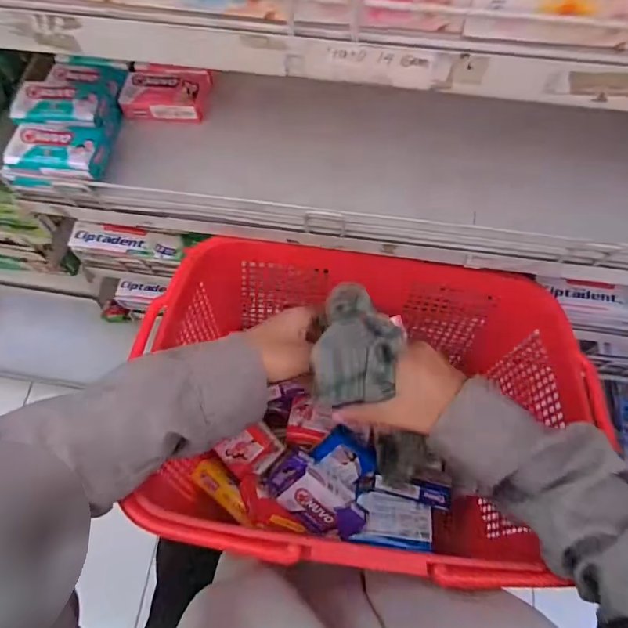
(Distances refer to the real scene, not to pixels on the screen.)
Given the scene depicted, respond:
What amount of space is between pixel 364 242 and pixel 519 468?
0.774 feet

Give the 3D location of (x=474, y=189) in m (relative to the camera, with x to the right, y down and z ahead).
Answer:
(0.174, -0.135, 0.480)

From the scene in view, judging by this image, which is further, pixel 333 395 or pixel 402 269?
pixel 402 269

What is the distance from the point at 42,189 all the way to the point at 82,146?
0.200 feet

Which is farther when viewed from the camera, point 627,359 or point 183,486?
point 627,359

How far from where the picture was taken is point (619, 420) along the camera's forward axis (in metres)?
0.89

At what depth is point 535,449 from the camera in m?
0.32

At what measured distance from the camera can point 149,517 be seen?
310 millimetres

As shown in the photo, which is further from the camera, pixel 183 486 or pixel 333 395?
pixel 183 486

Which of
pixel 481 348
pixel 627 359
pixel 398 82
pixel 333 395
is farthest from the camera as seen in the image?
pixel 627 359

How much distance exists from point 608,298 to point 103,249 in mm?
599

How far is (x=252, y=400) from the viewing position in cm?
32.5

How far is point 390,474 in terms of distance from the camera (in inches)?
18.71

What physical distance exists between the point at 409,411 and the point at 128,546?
2.352 feet

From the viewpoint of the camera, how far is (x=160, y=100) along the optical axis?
46.3 centimetres

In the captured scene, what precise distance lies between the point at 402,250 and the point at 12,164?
1.208 ft

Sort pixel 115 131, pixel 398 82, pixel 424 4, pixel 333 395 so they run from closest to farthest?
pixel 424 4 < pixel 398 82 < pixel 333 395 < pixel 115 131

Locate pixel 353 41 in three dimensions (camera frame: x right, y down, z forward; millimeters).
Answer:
(22, -149, 243)

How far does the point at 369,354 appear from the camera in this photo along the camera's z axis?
1.132 ft

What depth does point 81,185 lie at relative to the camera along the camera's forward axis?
1.336 feet

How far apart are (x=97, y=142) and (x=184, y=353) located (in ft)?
0.78

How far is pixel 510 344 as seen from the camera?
490 millimetres

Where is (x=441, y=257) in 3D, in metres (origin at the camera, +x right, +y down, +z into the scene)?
(0.124, -0.055, 0.430)
